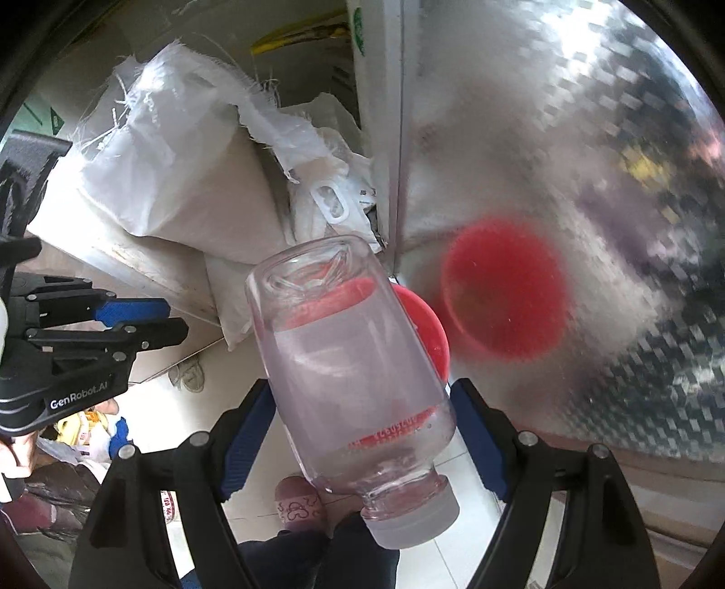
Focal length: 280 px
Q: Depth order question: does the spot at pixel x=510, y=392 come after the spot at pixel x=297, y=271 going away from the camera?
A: yes
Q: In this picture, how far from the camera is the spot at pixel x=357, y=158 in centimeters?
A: 29.8 centimetres
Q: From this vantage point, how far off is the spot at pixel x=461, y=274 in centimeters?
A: 25.2 centimetres
